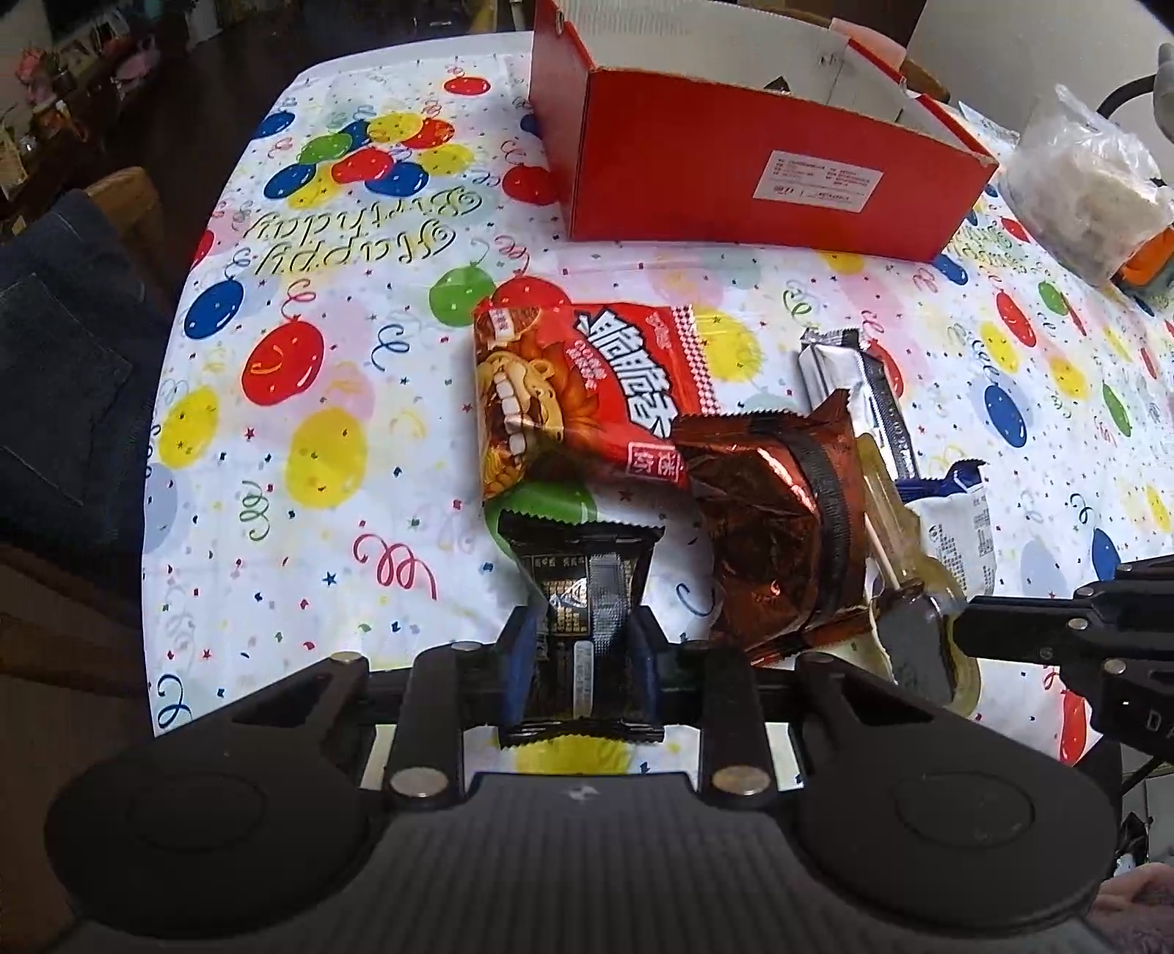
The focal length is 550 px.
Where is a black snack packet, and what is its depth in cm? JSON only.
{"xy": [588, 571], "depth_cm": 15.8}
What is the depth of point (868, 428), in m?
0.228
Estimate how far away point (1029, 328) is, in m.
0.322
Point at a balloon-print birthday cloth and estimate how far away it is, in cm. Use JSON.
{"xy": [315, 518], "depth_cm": 20.6}
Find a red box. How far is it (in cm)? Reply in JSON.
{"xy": [666, 140], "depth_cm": 22.9}
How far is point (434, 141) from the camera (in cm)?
33.0
